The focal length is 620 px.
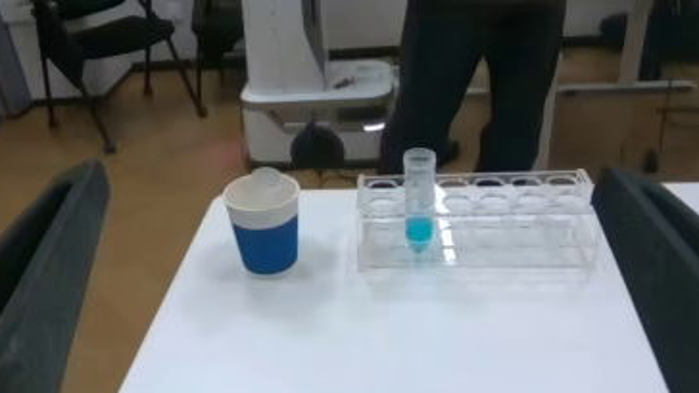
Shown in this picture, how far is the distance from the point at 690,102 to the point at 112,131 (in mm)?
2553

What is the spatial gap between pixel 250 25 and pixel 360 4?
4.722 feet

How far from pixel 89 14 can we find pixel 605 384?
9.676ft

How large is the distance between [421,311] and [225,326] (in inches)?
7.39

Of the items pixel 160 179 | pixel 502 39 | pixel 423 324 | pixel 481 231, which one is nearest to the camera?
pixel 423 324

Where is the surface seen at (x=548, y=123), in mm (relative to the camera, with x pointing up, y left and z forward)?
(225, -611, 1974)

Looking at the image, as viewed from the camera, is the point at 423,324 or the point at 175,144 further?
the point at 175,144

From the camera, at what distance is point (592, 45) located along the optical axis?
11.474 feet

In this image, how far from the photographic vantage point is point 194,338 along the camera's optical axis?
0.575 metres

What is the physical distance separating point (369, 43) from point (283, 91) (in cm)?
143.4

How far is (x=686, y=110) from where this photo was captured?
8.766 ft

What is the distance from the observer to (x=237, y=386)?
52.4 cm

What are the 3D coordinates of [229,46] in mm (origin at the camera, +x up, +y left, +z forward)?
(745, 601, 3065)

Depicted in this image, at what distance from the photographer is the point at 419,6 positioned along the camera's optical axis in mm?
1325

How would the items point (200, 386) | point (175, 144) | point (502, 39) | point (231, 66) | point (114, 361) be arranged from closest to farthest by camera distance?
point (200, 386) → point (502, 39) → point (114, 361) → point (175, 144) → point (231, 66)

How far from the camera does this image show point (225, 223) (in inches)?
29.30

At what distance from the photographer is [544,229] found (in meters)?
0.687

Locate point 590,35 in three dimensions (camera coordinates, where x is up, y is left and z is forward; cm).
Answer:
(88.3, -131.3, 351.0)

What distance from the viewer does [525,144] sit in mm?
1551

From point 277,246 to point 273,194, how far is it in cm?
5.5

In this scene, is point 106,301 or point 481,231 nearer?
point 481,231

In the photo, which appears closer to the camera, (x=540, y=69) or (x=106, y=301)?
(x=540, y=69)

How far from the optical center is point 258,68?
228.2 cm
